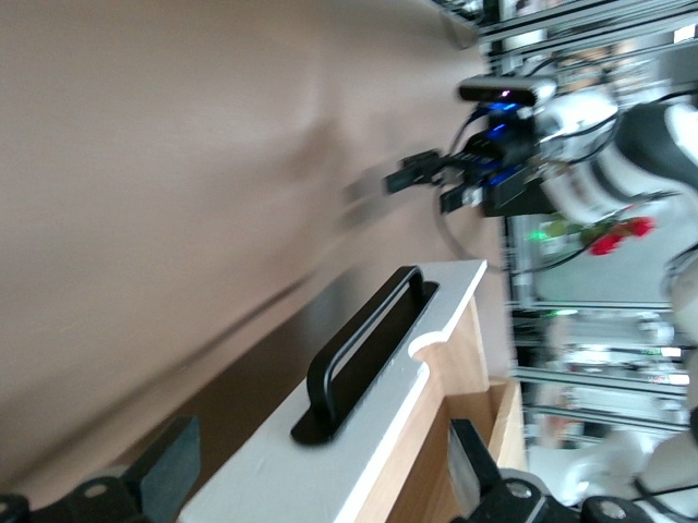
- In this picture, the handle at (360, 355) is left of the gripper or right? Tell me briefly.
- Should be right.
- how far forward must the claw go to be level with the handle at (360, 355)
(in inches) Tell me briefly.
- 4.9 inches ahead.
